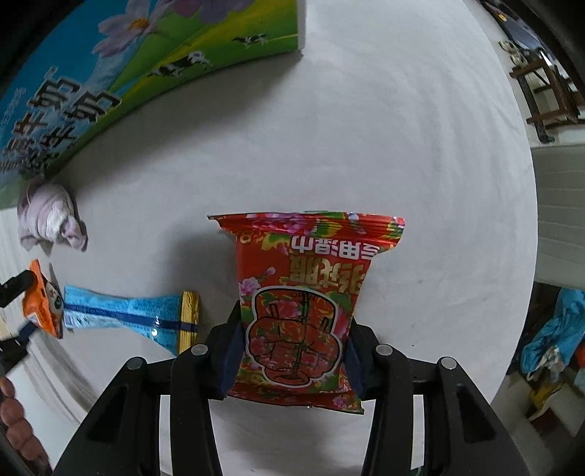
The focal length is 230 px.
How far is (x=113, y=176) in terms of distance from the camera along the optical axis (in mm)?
110

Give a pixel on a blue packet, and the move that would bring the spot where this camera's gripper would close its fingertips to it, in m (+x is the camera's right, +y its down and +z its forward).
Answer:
[124,315], offset (-0.122, 0.012, -0.005)

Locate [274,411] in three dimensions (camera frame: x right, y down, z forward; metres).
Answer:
(-0.013, 0.119, 0.132)

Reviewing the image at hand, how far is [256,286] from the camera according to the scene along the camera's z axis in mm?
89

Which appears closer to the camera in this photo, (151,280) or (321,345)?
(321,345)

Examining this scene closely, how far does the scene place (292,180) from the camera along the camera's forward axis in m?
0.108

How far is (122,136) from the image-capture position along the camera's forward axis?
0.107m

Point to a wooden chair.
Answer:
(561, 91)

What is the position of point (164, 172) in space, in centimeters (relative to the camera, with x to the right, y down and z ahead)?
(-7.4, -4.4, 10.9)

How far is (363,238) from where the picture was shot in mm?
80

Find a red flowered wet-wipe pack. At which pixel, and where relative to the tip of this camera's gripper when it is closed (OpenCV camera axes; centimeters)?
(304,304), offset (0.3, -1.4, -4.1)

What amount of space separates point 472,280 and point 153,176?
0.213m

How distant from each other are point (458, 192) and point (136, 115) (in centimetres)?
21.4

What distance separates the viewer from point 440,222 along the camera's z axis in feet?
0.357

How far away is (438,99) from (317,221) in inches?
4.82

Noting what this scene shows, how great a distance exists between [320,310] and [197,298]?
7.4 cm

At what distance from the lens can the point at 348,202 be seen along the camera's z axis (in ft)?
0.358

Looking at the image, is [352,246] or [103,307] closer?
[352,246]

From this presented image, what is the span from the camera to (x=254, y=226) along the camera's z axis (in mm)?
84

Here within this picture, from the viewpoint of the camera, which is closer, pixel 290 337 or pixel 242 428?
pixel 290 337
